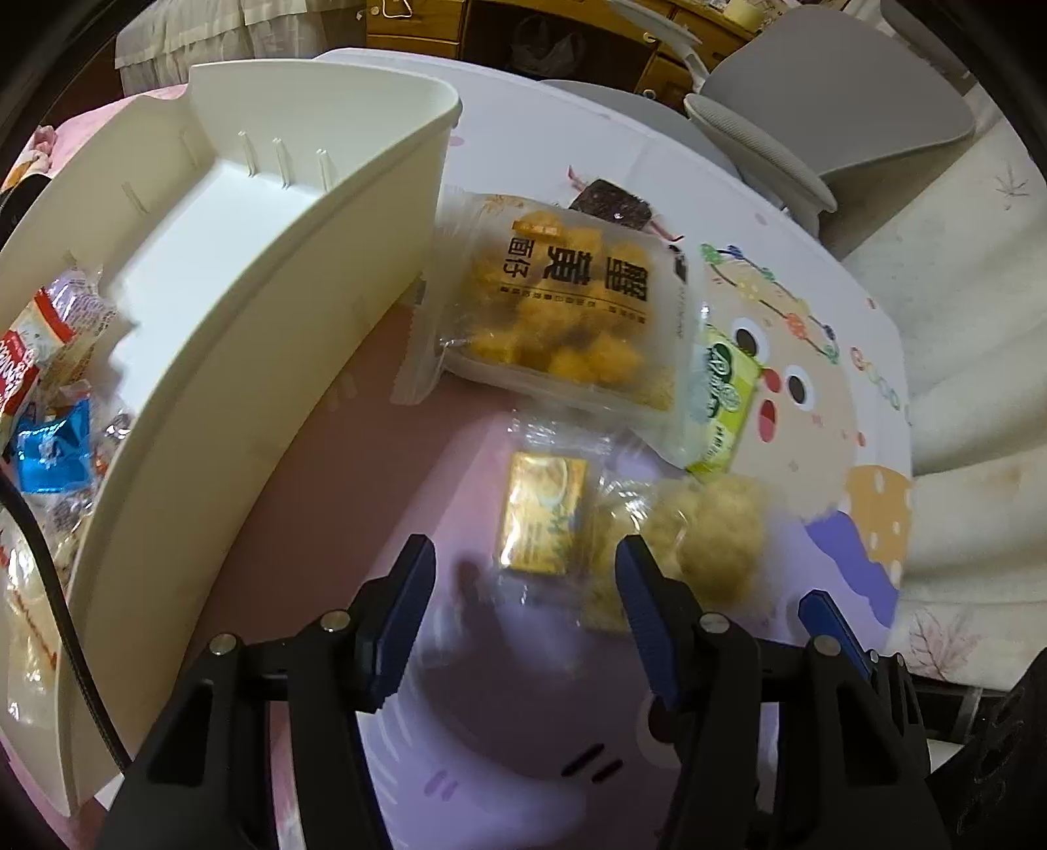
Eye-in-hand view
Question: If the green packet @ <732, 373> and the small gold packet @ <540, 520> swapped places, on which side of the green packet @ <732, 373> would the small gold packet @ <540, 520> then be in the image, right or left?
Answer: right

Question: To drag the small gold packet @ <540, 520> away from the green packet @ <732, 373>, should I pull it rightward in the picture?
Answer: no

Question: Cropping away the lower part of the picture bit by bit, which of the small gold packet @ <540, 520> or the green packet @ <732, 373> is the last to remain?
Answer: the green packet

